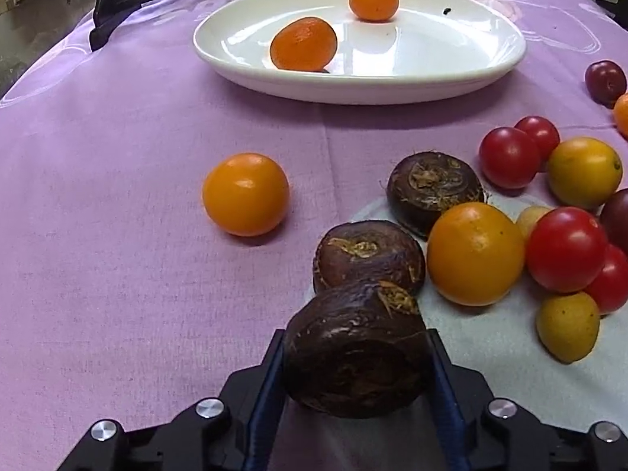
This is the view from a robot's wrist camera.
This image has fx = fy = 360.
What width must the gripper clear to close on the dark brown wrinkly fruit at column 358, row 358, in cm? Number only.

4.0

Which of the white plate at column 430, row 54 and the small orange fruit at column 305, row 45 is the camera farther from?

white plate

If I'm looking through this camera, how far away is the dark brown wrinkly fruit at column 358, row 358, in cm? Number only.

9.1

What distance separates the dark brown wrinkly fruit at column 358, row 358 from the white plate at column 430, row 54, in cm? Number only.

24.5

